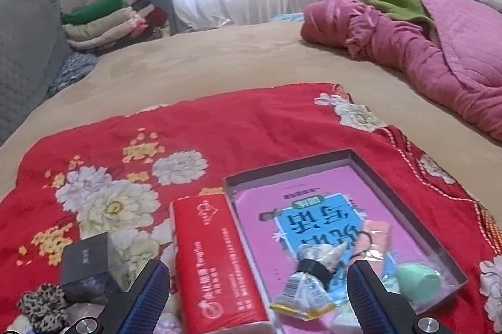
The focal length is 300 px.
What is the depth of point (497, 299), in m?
0.276
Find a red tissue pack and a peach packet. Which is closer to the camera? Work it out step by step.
Red tissue pack: at (218, 261), depth ~ 28.1 cm
Peach packet: at (380, 237), depth ~ 36.3 cm
Comparison: 28.1 < 36.3
Closer: red tissue pack
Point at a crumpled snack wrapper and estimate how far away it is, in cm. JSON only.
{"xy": [306, 290], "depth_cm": 29.7}
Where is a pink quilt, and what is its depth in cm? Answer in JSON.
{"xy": [487, 71], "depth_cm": 59.7}
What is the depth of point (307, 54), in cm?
109.4
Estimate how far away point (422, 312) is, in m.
0.262
